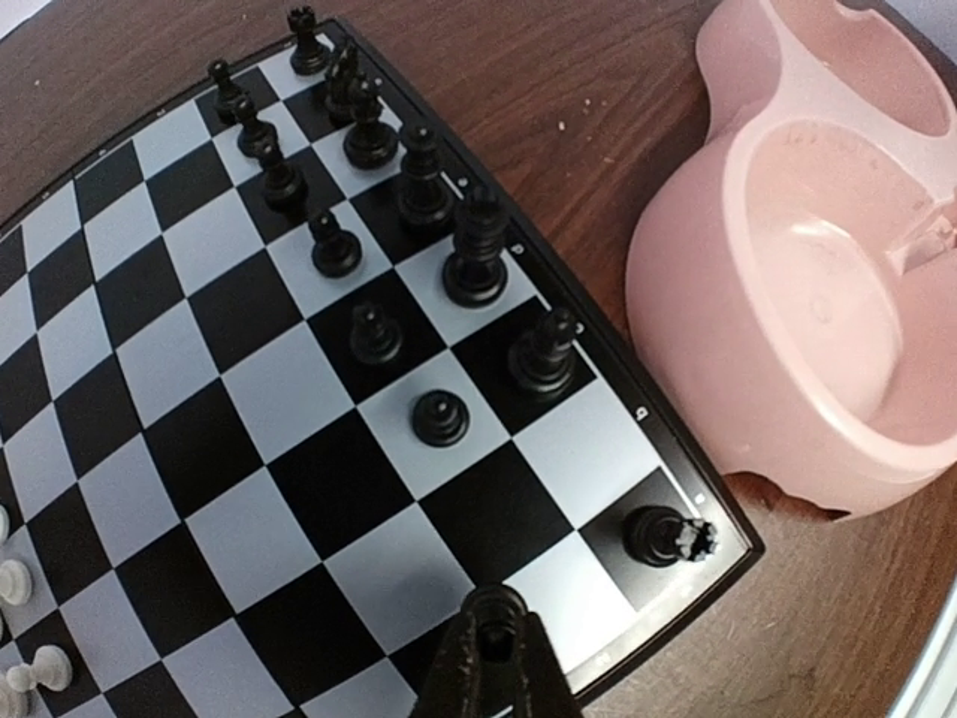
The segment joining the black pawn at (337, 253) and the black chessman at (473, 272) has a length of 4.2 centimetres.
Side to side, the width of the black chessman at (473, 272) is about 1.2 centimetres.
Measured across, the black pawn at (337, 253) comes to 1.4 centimetres.
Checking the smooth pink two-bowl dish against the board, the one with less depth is the board.
